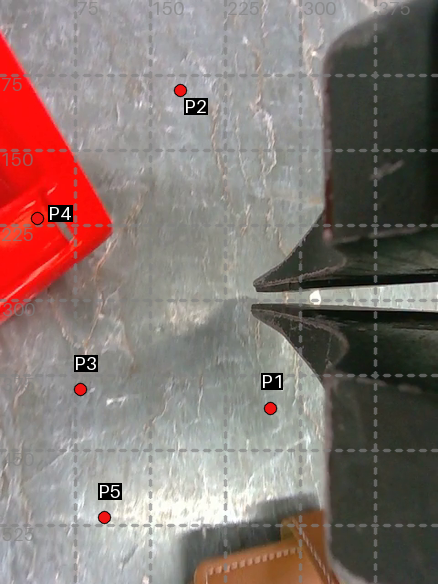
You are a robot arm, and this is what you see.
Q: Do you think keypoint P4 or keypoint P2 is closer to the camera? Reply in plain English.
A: Keypoint P4 is in front.
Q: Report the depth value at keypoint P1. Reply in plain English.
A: Approximately 15.8 cm.
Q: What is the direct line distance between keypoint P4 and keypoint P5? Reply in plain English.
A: It's about 11.0 cm.
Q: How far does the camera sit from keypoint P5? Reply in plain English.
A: Keypoint P5 sits about 13.2 cm away.
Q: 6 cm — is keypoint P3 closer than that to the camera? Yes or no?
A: No.
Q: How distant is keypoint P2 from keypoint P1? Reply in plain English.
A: 16.7 cm or so.
